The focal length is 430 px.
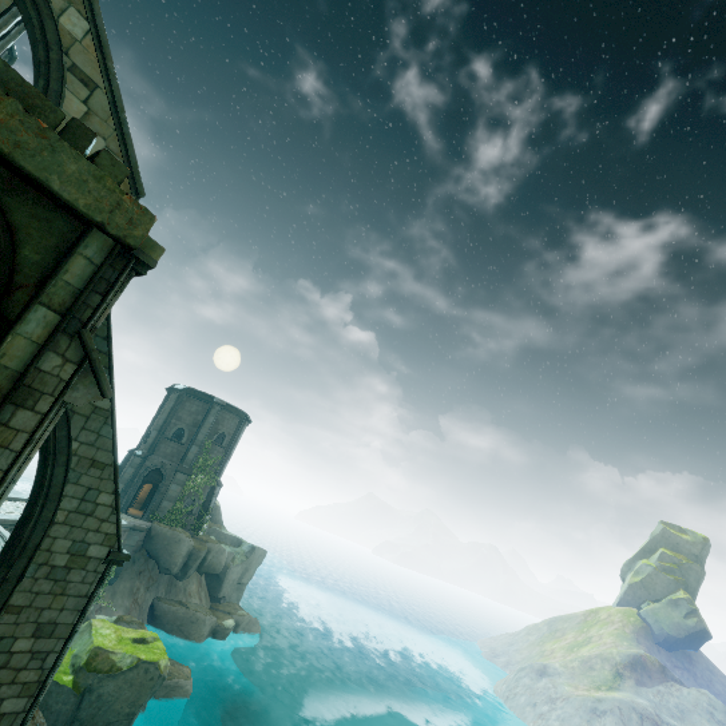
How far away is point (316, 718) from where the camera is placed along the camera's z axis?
3795 cm

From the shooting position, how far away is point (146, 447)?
32816 millimetres

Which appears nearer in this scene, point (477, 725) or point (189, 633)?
point (189, 633)

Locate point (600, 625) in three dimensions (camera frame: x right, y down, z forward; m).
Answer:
(31.17, 34.20, 54.18)

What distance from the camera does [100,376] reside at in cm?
714

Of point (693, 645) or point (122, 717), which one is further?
point (693, 645)

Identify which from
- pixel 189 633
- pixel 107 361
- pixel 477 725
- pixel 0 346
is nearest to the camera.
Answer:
pixel 0 346

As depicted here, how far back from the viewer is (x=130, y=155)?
1099 cm

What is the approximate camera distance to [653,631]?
2023 inches

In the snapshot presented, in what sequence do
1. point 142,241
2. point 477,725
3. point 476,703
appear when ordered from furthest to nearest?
1. point 476,703
2. point 477,725
3. point 142,241

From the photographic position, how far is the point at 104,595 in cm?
2603

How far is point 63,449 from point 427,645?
235 feet

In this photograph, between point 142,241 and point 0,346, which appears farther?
point 142,241

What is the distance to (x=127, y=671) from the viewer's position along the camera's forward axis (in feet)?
49.7

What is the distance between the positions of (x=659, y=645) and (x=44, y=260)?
230 feet

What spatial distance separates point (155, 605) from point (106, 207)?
28.3 m

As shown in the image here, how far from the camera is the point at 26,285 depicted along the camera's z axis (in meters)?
6.41

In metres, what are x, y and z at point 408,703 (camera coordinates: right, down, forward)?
(4.85, 35.51, 44.31)

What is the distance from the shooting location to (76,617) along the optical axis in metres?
10.7

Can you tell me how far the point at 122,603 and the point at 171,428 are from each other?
38.7 feet

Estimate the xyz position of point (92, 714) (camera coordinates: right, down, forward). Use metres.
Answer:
(-8.85, 11.59, 14.59)

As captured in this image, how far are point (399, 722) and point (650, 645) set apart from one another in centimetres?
3317

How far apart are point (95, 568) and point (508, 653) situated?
66.5m
